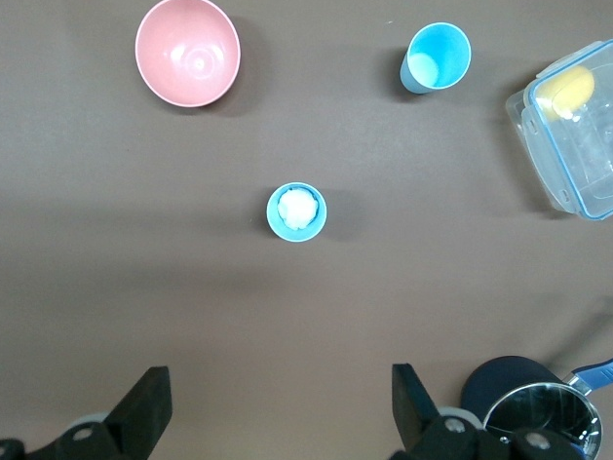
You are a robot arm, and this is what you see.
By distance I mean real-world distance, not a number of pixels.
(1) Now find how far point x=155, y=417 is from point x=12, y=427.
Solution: ~716 mm.
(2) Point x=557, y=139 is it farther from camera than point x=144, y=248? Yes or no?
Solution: No.
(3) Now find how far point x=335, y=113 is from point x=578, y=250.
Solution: ~424 mm.
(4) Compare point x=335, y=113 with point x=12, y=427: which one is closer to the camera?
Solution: Point x=335, y=113.
